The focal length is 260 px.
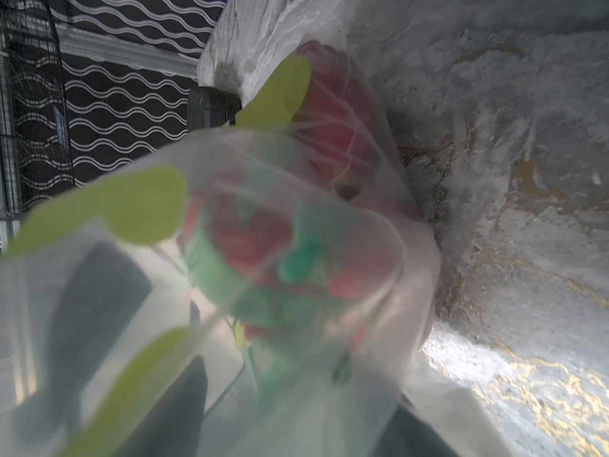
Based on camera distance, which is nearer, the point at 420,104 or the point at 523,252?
the point at 523,252

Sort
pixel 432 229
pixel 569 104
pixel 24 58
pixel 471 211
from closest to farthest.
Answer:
pixel 569 104 < pixel 471 211 < pixel 432 229 < pixel 24 58

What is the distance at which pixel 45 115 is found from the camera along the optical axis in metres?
0.508

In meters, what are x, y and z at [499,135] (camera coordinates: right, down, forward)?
(0.125, -0.056, 0.175)

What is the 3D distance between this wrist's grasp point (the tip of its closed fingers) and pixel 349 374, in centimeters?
2.2

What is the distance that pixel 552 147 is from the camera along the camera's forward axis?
15.7cm

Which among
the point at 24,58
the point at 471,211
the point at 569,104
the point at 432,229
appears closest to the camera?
the point at 569,104

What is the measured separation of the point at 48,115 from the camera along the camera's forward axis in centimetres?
51.2

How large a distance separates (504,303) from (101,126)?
77.9 centimetres

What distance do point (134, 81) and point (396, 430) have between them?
2.687 feet

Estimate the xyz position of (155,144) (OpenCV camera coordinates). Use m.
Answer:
(-0.396, -0.206, 0.646)

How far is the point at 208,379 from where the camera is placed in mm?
85

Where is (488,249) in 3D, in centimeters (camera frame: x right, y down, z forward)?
(12.4, 1.3, 18.4)

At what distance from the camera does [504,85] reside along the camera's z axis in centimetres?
17.1

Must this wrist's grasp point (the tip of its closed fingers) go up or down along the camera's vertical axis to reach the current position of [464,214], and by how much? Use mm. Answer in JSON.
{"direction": "up", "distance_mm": 59}

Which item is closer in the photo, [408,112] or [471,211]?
[471,211]

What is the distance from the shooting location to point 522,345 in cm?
17.4

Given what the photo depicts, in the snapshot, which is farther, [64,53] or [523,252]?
[64,53]

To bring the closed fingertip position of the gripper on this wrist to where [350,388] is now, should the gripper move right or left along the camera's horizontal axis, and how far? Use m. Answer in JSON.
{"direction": "right", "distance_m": 0.022}

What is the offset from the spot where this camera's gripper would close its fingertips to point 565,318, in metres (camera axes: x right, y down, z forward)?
(0.155, -0.001, 0.063)

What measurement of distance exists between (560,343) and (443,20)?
21.3 cm

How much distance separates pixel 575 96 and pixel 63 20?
84.0cm

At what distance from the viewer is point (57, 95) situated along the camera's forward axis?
20.51 inches

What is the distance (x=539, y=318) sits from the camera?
16.7 centimetres

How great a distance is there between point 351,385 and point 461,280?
148mm

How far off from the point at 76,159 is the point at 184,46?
37.3cm

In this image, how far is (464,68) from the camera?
0.615ft
